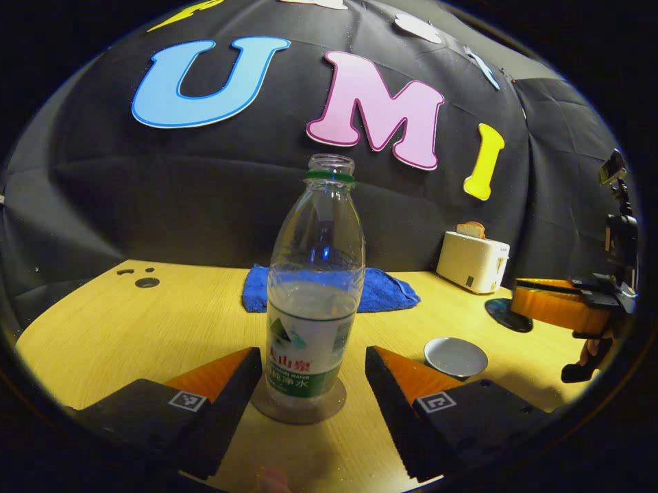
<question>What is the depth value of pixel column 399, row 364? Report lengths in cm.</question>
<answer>11.7</answer>
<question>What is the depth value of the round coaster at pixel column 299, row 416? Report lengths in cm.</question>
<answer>13.4</answer>
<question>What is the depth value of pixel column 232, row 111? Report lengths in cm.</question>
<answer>33.0</answer>
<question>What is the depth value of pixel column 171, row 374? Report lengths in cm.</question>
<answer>15.1</answer>
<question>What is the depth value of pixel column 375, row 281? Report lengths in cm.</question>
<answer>49.0</answer>
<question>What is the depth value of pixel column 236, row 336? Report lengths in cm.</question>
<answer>25.8</answer>
